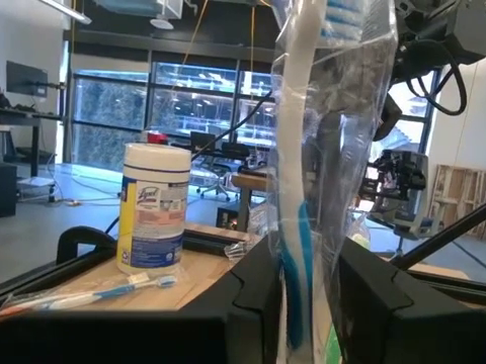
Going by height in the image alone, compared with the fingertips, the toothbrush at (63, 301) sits lower.
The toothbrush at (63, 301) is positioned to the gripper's left.
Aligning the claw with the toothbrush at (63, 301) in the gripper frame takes 0.283 m left and 0.227 m down.
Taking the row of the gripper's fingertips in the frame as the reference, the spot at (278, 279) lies below it.
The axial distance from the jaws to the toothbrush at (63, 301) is 0.242 m.
